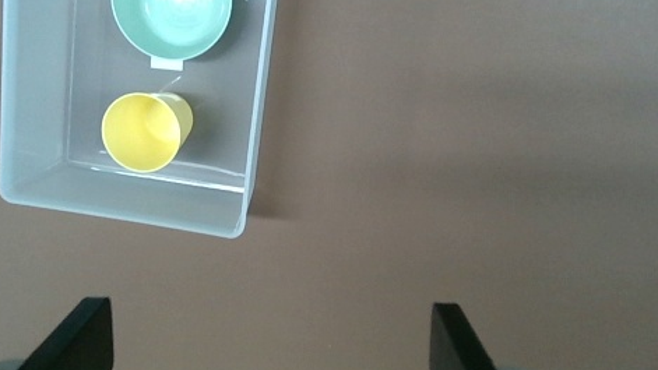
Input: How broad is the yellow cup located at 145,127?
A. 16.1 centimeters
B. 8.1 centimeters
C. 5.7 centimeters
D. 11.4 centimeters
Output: B
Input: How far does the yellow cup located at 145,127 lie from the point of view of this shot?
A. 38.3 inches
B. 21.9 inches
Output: B
